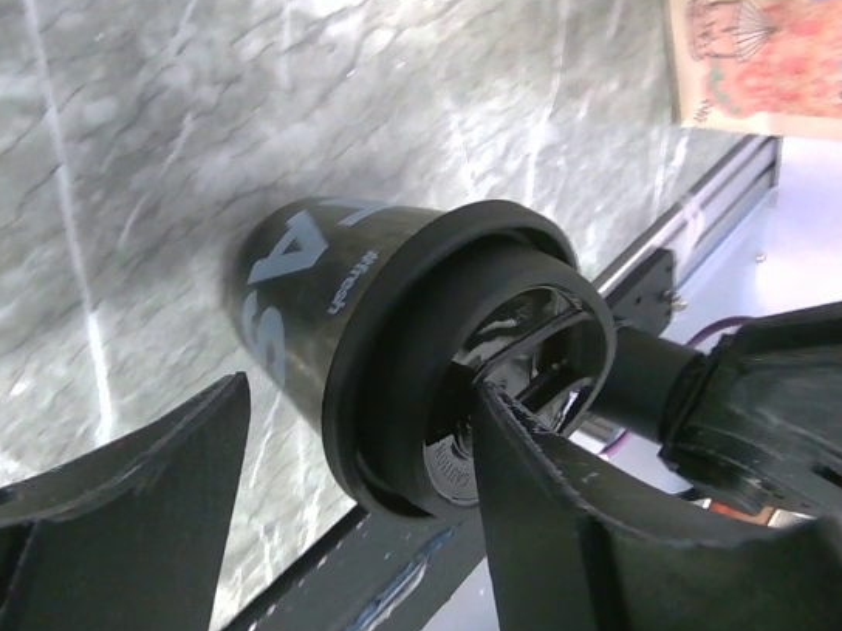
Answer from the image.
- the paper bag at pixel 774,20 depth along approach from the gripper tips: 9.0 in.
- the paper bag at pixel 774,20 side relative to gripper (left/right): Right.
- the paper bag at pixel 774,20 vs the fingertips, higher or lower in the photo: Higher.
